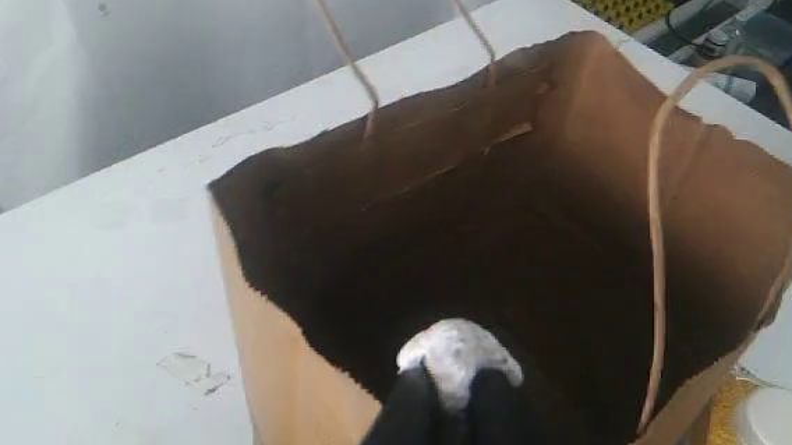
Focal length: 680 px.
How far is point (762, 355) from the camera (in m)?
0.561
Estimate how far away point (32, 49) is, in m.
0.582
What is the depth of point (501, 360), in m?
0.118
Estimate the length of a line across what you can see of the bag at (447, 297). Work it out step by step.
True size ≈ 24.3 cm
Edges: (235, 336), (790, 235)
Size in pixels = sqrt((790 - 235)^2 + (336 - 235)^2) = 564 px
